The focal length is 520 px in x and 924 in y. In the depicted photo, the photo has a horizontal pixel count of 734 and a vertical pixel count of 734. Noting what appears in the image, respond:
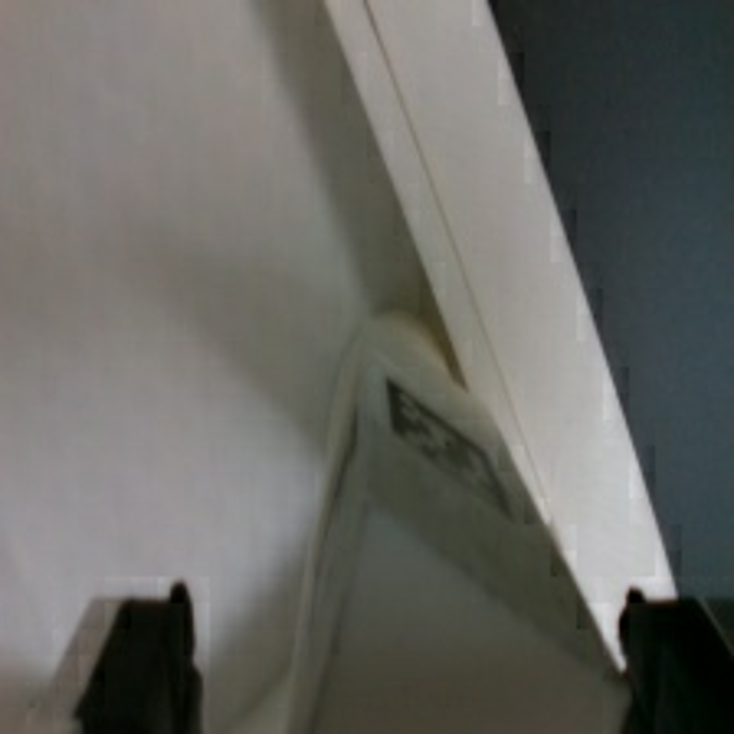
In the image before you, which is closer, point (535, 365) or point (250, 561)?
point (535, 365)

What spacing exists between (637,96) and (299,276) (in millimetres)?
91

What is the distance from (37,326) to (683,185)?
0.563 ft

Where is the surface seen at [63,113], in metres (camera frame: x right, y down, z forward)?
(-0.078, -0.035, 0.132)

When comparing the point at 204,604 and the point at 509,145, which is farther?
the point at 204,604

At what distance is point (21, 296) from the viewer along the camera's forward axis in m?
0.137

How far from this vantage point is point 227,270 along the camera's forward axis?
13.5 centimetres

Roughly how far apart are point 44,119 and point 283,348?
69mm

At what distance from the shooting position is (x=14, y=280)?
137 millimetres

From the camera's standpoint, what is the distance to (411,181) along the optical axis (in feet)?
0.358

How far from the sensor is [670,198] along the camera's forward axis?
13.7 centimetres

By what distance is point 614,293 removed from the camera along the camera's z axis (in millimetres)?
140

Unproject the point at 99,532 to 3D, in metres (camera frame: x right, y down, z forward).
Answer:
(-0.074, 0.026, 0.142)

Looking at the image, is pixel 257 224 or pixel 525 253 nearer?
pixel 525 253

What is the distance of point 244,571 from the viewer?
14.2 cm

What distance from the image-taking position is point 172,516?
0.462 feet

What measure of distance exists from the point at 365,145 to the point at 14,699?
134 mm
